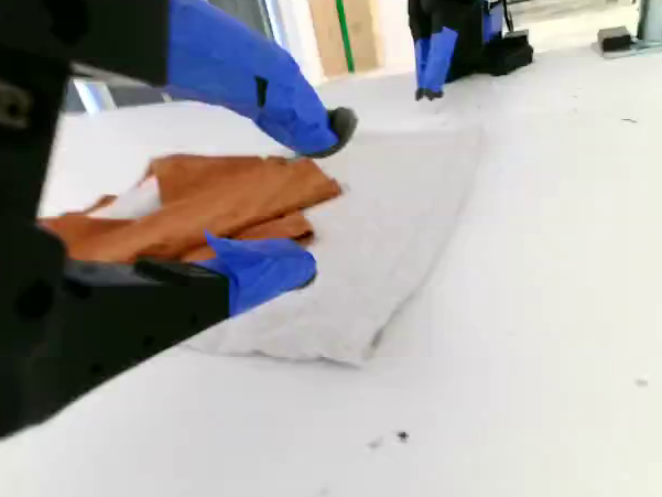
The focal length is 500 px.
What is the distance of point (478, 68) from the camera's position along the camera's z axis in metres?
0.607

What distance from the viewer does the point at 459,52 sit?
1.947 ft

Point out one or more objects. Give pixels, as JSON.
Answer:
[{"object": "shirt", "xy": [397, 230]}]

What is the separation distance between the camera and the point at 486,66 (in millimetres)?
600

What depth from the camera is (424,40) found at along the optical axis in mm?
547
